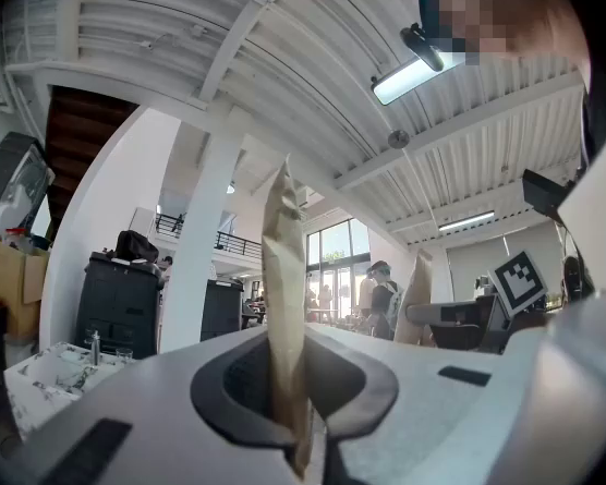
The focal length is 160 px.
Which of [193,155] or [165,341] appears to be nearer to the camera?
[165,341]

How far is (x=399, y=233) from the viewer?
3861mm

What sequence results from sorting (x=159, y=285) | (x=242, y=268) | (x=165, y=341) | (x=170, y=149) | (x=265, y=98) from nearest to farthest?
(x=165, y=341) → (x=159, y=285) → (x=265, y=98) → (x=170, y=149) → (x=242, y=268)

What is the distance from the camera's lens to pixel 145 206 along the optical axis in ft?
6.438

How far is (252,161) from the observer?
527.9 cm

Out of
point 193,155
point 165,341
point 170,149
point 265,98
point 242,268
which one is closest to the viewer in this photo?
point 165,341

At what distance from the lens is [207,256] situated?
0.860 meters

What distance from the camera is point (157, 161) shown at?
1811 millimetres

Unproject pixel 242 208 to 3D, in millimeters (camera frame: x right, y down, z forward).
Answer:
(-2540, -1447, 6600)

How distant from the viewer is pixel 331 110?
1.330 m

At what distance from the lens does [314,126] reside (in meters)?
1.518

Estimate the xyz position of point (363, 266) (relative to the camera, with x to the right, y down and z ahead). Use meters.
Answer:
(2.104, 0.823, 5.548)

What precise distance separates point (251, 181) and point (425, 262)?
268.85 inches

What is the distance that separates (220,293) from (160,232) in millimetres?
5144

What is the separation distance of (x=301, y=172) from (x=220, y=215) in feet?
3.835

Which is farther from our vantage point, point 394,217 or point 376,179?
point 394,217

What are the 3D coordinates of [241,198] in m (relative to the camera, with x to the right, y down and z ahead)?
(-2.596, -1.876, 6.589)

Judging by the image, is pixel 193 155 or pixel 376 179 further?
pixel 193 155

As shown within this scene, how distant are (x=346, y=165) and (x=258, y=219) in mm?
5641

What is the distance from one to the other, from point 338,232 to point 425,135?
17.010 feet

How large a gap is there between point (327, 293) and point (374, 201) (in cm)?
411.3

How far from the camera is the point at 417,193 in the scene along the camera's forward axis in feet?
7.925

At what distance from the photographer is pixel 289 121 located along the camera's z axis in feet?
4.773
